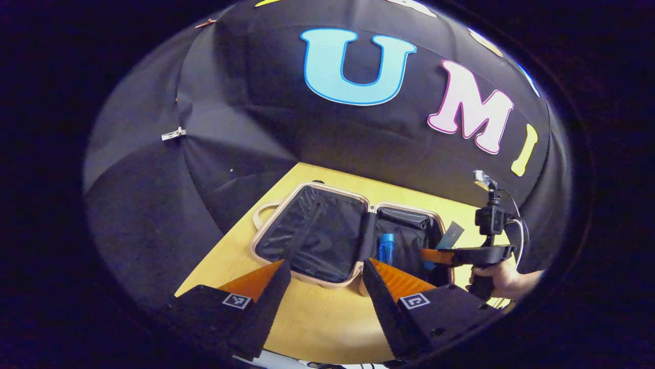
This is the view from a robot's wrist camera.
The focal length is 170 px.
more remote of the point at (351, 255) and the point at (419, 128) ... the point at (419, 128)
distant one of the point at (433, 293), the point at (294, 97) ... the point at (294, 97)
measured depth of the point at (203, 219) ... 524 mm
the point at (363, 147) depth from viewpoint ... 556 mm
the point at (363, 147) → the point at (433, 293) length ... 552 mm
the point at (294, 97) distance from the point at (419, 128) ... 418 mm
depth at the point at (361, 157) ... 593 mm
est. distance the point at (361, 157) to the point at (203, 219) ... 695 mm
